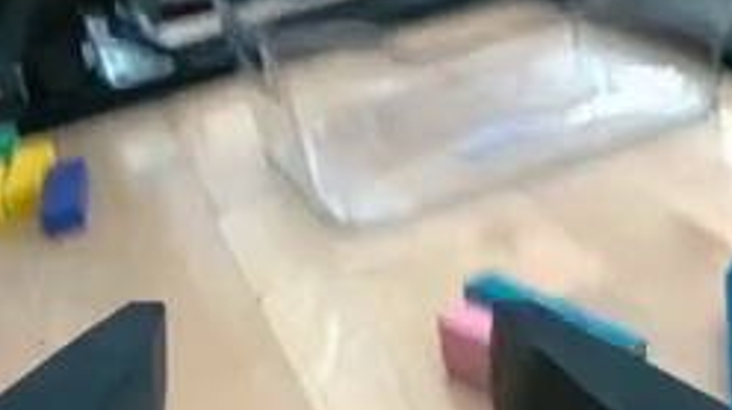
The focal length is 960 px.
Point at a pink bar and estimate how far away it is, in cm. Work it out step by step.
Pixel: (464, 325)
Edges: (464, 302), (464, 381)
Size in the image = 381 - 302 = 79 px
Physical size ≈ 2.9 cm
Distance from the camera = focal length × physical size / size in the image = 960 × 2.9 / 79 = 35.2 cm
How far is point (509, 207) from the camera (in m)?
0.463
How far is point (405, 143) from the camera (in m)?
0.550
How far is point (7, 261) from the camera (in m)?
0.527
